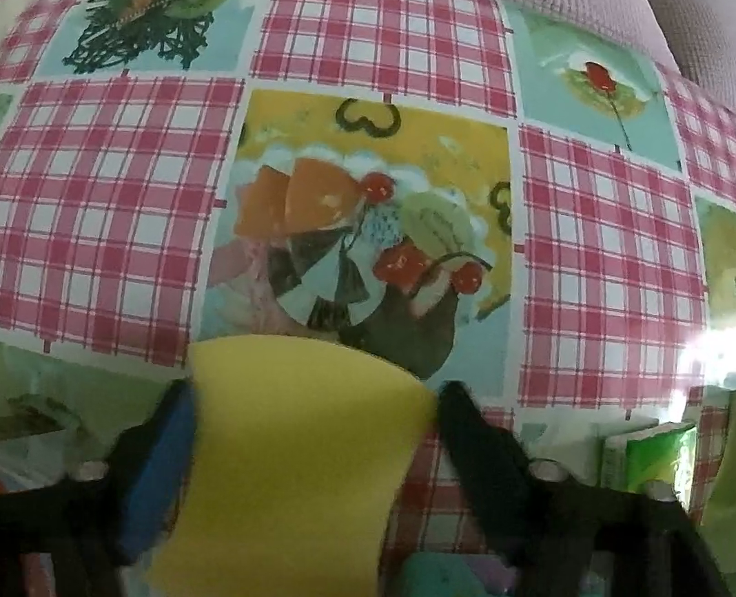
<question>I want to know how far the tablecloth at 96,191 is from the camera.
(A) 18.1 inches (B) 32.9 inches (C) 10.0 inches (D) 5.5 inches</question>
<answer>(D) 5.5 inches</answer>
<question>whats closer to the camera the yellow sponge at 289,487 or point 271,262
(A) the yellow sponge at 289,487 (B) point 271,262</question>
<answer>(A) the yellow sponge at 289,487</answer>
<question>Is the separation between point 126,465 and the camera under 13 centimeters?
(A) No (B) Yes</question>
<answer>(B) Yes</answer>
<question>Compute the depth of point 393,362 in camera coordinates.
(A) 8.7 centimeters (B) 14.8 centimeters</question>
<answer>(B) 14.8 centimeters</answer>
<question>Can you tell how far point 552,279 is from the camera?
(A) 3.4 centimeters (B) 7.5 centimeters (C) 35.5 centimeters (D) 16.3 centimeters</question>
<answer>(D) 16.3 centimeters</answer>
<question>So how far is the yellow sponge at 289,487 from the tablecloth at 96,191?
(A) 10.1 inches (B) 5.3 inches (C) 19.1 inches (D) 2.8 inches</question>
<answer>(B) 5.3 inches</answer>
